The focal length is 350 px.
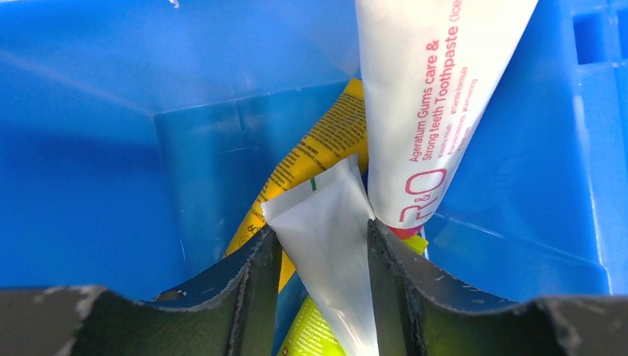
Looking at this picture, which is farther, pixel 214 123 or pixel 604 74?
pixel 214 123

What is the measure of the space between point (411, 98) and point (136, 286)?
0.127 metres

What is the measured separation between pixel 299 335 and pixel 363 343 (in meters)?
0.034

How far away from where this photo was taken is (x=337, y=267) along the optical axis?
0.138 metres

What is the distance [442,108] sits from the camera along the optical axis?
0.282ft

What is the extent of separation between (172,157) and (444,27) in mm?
146

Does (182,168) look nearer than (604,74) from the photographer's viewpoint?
No

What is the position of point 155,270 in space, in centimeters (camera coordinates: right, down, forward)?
(-7.0, 4.1, 15.6)

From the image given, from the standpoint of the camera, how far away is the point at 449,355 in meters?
0.053

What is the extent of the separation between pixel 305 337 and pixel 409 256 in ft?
0.279

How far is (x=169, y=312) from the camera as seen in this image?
43 mm

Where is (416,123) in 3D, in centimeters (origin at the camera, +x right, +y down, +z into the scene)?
(2.7, -1.4, 9.1)

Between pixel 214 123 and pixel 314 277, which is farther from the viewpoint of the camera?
pixel 214 123

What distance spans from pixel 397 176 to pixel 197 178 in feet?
0.360

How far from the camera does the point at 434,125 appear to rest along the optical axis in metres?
0.090

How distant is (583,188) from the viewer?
8.2 centimetres

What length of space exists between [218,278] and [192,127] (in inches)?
4.32

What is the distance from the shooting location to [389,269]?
9.3 cm

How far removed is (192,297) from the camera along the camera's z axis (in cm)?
7.1

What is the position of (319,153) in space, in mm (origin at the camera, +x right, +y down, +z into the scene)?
(2, -10, 146)

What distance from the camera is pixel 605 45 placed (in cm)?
7.9

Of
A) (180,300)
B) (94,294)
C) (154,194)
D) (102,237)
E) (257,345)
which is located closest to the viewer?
(94,294)

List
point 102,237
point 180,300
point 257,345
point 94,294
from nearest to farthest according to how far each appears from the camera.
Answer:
point 94,294 → point 180,300 → point 257,345 → point 102,237
